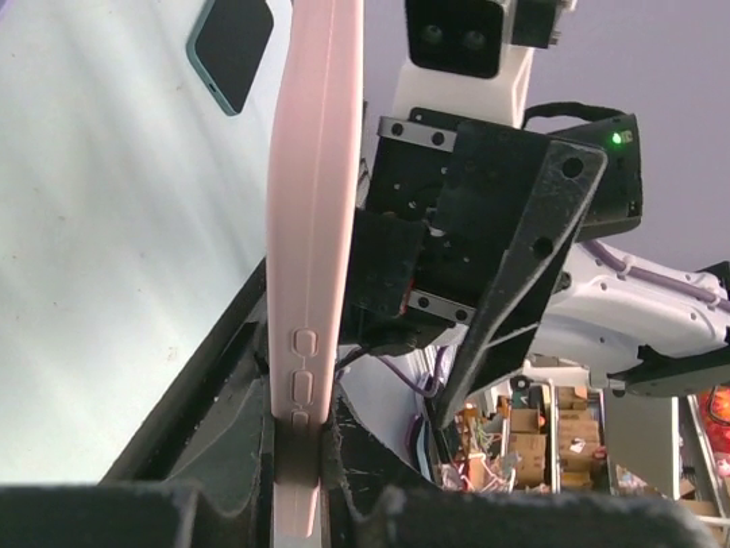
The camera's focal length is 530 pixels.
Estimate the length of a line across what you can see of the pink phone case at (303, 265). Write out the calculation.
Physical span ~ 1.3 cm
Endpoints: (267, 263), (346, 269)
Span in the image = sqrt((346 - 267)**2 + (269 - 263)**2) = 79 px
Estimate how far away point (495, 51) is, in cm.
21.7
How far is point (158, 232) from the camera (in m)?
0.38
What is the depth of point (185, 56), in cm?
41.4
